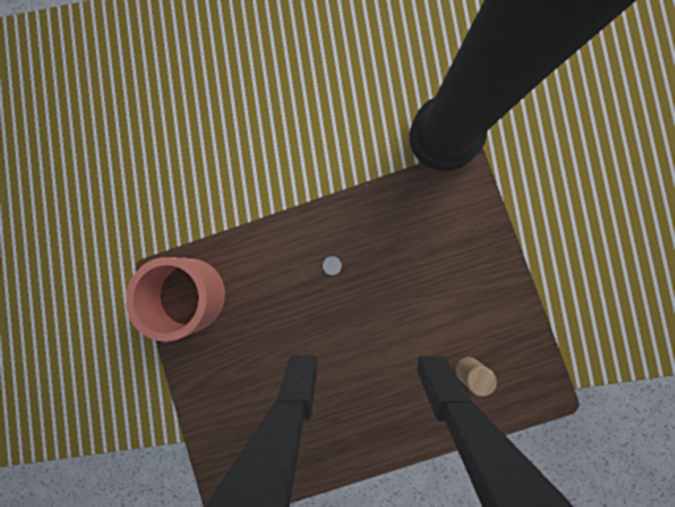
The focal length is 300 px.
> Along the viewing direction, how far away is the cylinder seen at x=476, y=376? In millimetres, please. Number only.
321
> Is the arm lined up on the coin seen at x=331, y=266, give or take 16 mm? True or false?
False
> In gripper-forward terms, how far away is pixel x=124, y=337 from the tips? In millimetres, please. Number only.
239
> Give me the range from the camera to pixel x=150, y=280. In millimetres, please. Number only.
355
